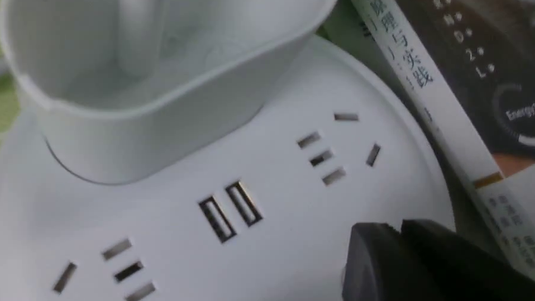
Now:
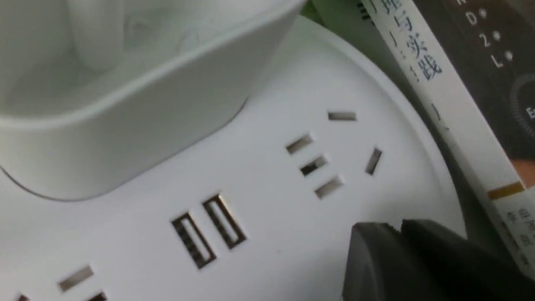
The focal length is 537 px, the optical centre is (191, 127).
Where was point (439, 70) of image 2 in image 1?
[430, 79]
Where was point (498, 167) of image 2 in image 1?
[481, 160]
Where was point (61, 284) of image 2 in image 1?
[104, 254]
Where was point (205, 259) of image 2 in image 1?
[227, 235]
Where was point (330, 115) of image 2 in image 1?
[336, 116]
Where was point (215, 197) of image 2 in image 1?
[236, 183]
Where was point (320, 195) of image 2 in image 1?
[326, 182]
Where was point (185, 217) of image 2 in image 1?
[210, 200]
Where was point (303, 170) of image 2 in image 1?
[312, 161]
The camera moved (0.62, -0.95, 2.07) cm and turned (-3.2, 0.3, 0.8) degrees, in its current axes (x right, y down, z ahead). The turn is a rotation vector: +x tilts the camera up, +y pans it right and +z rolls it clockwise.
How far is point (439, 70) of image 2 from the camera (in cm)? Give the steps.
Match in image 1: (430, 79)
Lens distortion: small
Corrected for the turn = (430, 79) rotated by (3.2, -0.3, -0.8) degrees = (427, 45)
Shift in y = 45 - 70 = -25 px
Pixels from centre = 45 - 127 = -82 px
Depth = (focal length * move down - pixels from centre * move ahead) / shift = (537 * (-0.95) - (-82) * 2.07) / (-25) = (-510.15 - (-169.74)) / (-25) = -340.41 / (-25) = 13.6 cm
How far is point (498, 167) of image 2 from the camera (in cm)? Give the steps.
Match in image 1: (481, 160)
Lens distortion: small
Corrected for the turn = (481, 160) rotated by (3.2, -0.3, -0.8) degrees = (477, 126)
Shift in y = 126 - 167 = -41 px
Pixels from centre = 126 - 127 = -1 px
Depth = (focal length * move down - pixels from centre * move ahead) / shift = (537 * (-0.95) - (-1) * 2.07) / (-41) = (-510.15 - (-2.07)) / (-41) = -508.08 / (-41) = 12.4 cm
